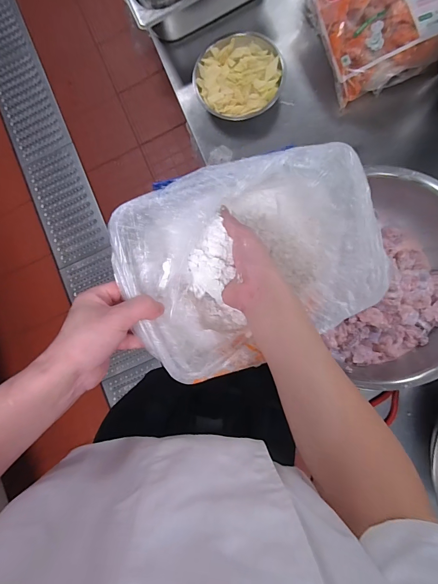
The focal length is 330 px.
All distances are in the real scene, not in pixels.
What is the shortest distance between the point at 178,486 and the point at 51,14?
215.2 centimetres

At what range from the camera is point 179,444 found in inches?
12.45

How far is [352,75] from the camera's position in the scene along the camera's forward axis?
60.9 cm

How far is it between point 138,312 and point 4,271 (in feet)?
5.782

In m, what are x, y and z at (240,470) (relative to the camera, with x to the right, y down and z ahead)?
(0.019, 0.153, 0.281)

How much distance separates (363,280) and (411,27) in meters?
0.498

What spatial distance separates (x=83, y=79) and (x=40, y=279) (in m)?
1.016

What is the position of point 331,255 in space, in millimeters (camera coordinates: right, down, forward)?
(132, -43, 384)

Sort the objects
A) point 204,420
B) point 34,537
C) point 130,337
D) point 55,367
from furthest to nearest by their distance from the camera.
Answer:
point 204,420 → point 130,337 → point 55,367 → point 34,537

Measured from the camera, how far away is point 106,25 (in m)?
1.521

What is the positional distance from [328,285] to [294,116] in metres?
0.463

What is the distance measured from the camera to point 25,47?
1.603 metres

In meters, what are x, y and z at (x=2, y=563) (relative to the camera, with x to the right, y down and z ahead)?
(-0.133, 0.167, 0.201)

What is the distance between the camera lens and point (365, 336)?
1.920 ft

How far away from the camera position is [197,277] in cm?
39.0

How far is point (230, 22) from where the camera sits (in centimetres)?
71.8

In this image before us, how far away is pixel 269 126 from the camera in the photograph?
2.239 ft

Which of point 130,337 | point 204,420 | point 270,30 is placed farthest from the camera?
point 270,30

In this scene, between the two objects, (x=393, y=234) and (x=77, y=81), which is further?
(x=77, y=81)

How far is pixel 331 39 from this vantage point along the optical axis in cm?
60.4

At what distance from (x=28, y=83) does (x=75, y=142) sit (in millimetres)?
404

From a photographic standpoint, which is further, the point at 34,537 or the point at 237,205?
the point at 237,205

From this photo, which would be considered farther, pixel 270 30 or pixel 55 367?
pixel 270 30
